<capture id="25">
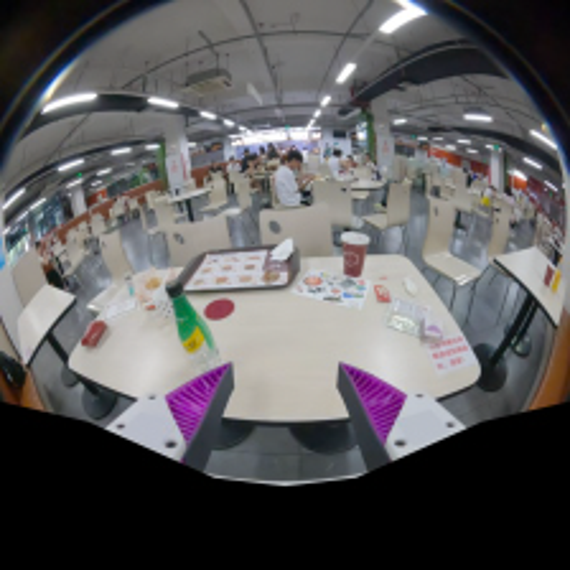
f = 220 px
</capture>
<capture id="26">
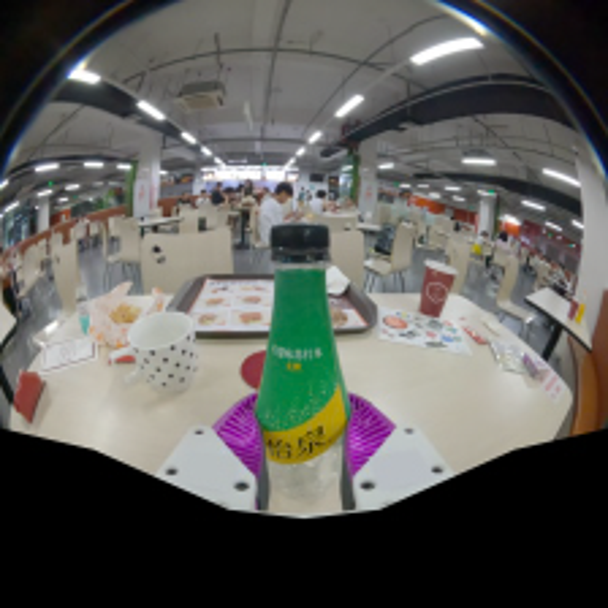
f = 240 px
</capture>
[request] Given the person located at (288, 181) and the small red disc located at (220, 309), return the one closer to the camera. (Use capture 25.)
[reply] small red disc
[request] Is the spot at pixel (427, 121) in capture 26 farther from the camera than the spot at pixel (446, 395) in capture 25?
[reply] Yes.
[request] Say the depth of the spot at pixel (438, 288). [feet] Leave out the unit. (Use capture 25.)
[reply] 5.9
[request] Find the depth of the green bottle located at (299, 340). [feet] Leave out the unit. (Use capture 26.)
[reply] 0.3
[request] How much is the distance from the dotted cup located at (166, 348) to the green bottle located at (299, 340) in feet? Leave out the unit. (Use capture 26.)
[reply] 0.7
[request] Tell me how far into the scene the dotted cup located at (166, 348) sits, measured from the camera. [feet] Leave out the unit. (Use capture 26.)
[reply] 0.7
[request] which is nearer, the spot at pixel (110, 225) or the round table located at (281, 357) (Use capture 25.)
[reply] round table located at (281, 357)
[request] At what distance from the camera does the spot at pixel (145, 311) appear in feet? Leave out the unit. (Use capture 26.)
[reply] 1.1
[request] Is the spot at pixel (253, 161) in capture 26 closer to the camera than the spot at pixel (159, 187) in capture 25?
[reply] No.
